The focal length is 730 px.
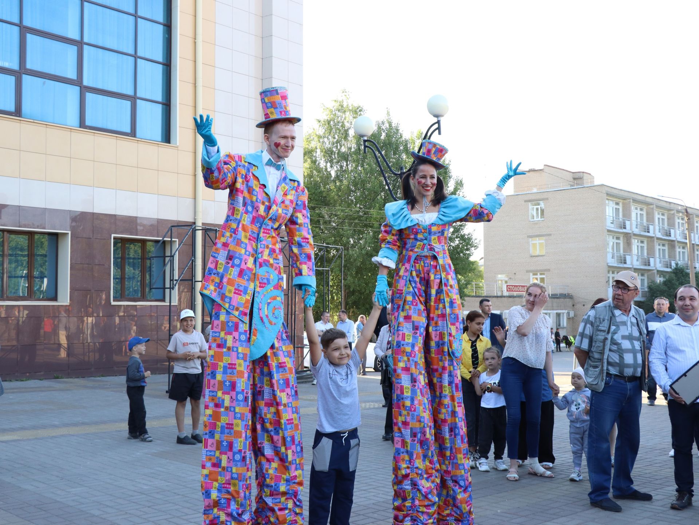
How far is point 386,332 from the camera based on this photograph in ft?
28.1

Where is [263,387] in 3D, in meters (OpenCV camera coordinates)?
(-0.48, 0.69, 4.01)

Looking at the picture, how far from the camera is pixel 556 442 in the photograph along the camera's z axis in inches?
344

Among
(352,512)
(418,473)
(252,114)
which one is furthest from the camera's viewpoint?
(252,114)

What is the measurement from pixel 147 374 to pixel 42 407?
3638 mm

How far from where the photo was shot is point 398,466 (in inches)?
177

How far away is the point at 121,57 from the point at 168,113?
1667mm

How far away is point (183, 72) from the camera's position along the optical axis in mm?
18062

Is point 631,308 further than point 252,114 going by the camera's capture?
No

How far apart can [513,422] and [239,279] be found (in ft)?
11.9

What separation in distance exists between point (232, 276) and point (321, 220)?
35.8 meters

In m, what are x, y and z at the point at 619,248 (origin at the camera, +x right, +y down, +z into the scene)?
(21.07, -1.12, 56.78)

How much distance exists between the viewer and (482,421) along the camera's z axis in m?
7.28

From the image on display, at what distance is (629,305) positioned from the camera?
5.75m

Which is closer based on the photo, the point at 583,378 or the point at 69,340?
the point at 583,378

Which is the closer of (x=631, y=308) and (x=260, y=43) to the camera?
(x=631, y=308)

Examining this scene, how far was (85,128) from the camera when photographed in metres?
16.4

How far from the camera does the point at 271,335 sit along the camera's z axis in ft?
13.2

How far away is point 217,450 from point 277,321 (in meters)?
0.76

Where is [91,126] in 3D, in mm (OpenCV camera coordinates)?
(-5858, -3084, 16547)

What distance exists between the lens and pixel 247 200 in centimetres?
412

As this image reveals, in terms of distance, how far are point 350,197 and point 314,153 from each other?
3.49m

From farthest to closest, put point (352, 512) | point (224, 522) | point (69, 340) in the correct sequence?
1. point (69, 340)
2. point (352, 512)
3. point (224, 522)
